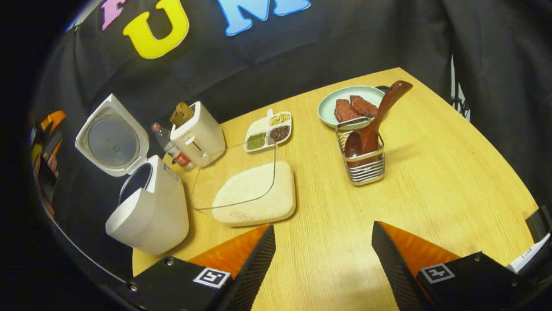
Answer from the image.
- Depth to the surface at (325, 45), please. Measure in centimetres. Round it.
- 62 centimetres
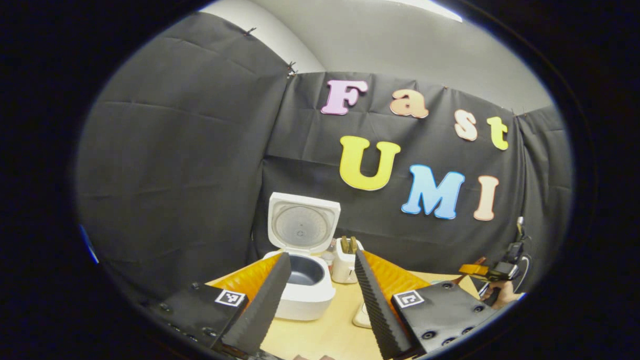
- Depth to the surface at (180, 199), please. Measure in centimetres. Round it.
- 62 centimetres
